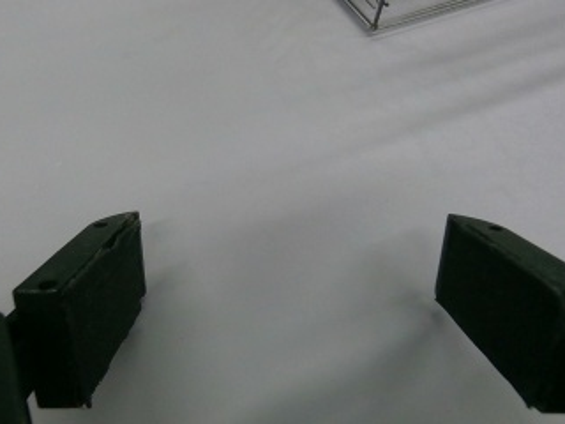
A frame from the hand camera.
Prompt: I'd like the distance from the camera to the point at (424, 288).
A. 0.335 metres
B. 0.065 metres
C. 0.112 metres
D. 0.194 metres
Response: C.

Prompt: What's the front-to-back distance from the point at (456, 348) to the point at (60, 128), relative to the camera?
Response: 0.025 metres

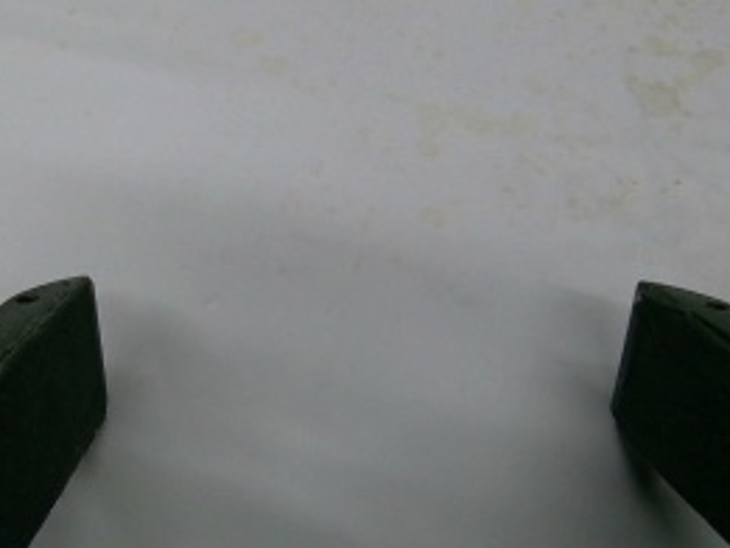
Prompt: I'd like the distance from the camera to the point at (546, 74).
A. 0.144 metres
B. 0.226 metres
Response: A.

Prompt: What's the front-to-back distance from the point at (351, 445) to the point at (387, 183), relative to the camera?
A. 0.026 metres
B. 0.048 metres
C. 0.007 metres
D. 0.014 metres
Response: A.

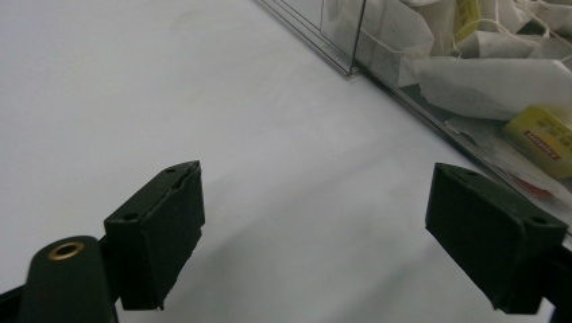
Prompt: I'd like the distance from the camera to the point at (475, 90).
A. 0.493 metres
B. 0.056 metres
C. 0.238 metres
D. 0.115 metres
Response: D.

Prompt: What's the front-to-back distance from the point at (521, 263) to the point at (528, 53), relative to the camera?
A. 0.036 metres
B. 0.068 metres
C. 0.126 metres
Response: A.

